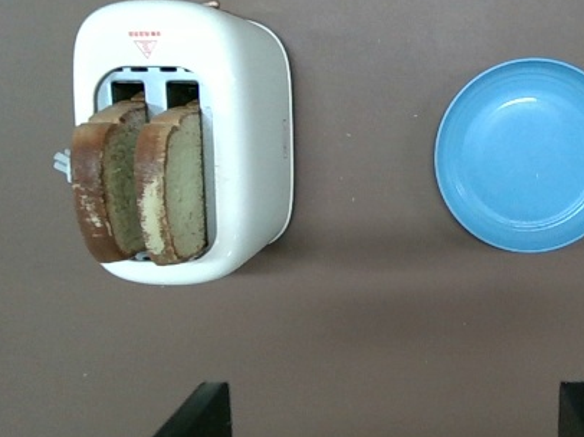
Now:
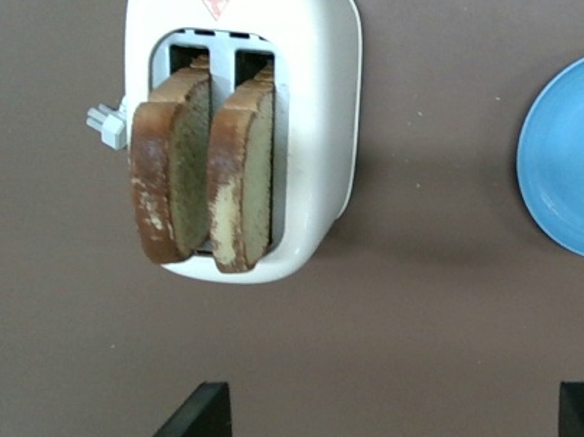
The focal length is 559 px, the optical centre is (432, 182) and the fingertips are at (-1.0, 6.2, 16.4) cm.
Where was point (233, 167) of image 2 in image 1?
[156, 168]
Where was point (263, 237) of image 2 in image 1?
[198, 238]
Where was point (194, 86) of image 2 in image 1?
[129, 112]
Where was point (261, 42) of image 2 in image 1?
[186, 73]
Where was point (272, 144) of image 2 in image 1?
[202, 158]
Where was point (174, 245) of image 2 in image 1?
[114, 241]
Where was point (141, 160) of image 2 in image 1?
[80, 168]
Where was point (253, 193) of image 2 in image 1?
[180, 195]
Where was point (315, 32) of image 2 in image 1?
[231, 60]
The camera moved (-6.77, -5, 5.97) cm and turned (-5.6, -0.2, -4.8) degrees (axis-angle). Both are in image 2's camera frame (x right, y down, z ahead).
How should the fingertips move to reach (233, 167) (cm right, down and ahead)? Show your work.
Same point in image 1: (156, 168)
Lens distortion: small
Without the rotation = (156, 168) rotated by (5.6, 0.2, 4.8) degrees = (160, 90)
Disparity in y = 90 - 167 = -77 px
Pixels from centre = 90 - 182 = -92 px
Depth = (focal length · move down - pixels from centre · move ahead) / disparity = (559 · (-5) - (-92) · 5.97) / (-77) = (-2795 - (-549.24)) / (-77) = -2245.76 / (-77) = 29.2 cm
Right of the camera = (x - centre x) · depth / focal length = (233 - 432) · 29.2 / 559 = -10.4 cm
Down from the camera = (y - centre y) · depth / focal length = (167 - 182) · 29.2 / 559 = -0.8 cm
From the fingertips = (right, down, depth) - fingertips = (-10.4, -0.8, 29.2) - (-1.0, 6.2, 16.4) = (-9.4, -7.0, 12.8) cm
Between the fingers? no
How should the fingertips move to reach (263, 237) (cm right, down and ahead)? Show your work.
Same point in image 1: (198, 238)
Lens distortion: small
Without the rotation = (198, 238) rotated by (5.6, 0.2, 4.8) degrees = (199, 164)
Disparity in y = 164 - 237 = -73 px
Pixels from centre = 164 - 182 = -18 px
Depth = (focal length · move down - pixels from centre · move ahead) / disparity = (559 · (-5) - (-18) · 5.97) / (-73) = (-2795 - (-107.46)) / (-73) = -2687.54 / (-73) = 36.8 cm
Right of the camera = (x - centre x) · depth / focal length = (263 - 432) · 36.8 / 559 = -11.1 cm
Down from the camera = (y - centre y) · depth / focal length = (237 - 182) · 36.8 / 559 = 3.6 cm
From the fingertips = (right, down, depth) - fingertips = (-11.1, 3.6, 36.8) - (-1.0, 6.2, 16.4) = (-10.1, -2.6, 20.4) cm
Between the fingers? no
